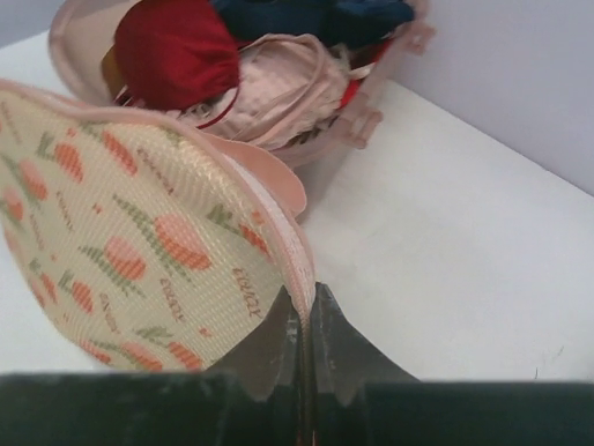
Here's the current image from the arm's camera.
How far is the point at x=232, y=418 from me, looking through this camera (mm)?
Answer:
The point at x=232, y=418 sits about 40mm away.
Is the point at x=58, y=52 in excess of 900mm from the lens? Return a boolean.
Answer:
False
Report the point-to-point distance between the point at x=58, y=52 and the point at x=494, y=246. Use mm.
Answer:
About 492mm apart.
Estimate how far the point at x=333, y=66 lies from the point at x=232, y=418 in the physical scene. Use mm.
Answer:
About 452mm apart.
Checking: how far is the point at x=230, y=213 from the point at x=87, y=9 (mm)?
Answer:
Close to 441mm.
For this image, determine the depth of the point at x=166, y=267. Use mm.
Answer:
Somewhere near 182mm.
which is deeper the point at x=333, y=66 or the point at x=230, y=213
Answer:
I think the point at x=333, y=66.
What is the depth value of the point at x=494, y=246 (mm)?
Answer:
About 520mm.
